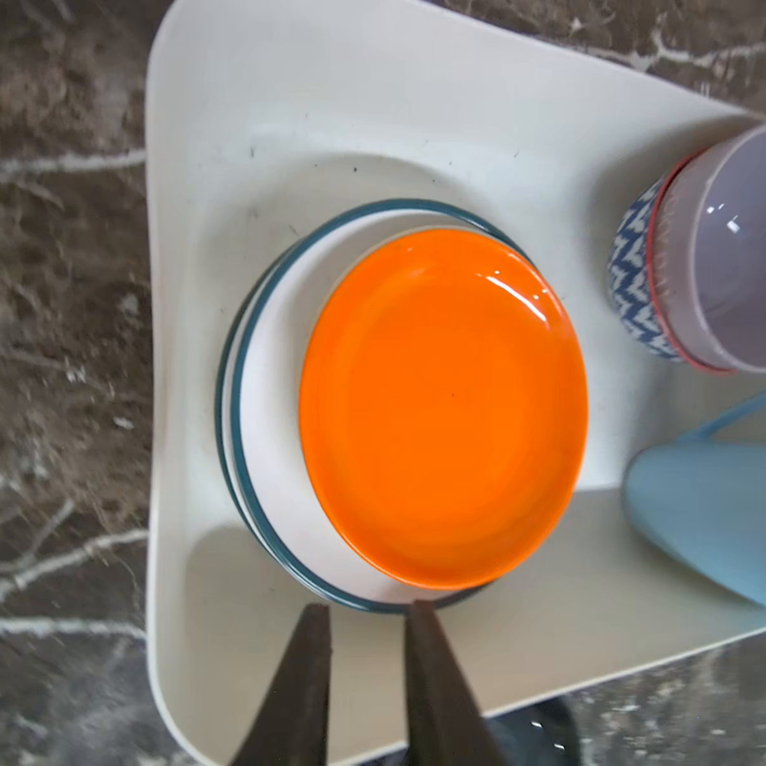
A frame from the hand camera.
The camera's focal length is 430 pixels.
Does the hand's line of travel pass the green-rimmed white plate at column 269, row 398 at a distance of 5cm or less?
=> yes
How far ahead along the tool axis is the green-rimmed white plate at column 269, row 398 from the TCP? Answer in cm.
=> Close to 10.1cm.
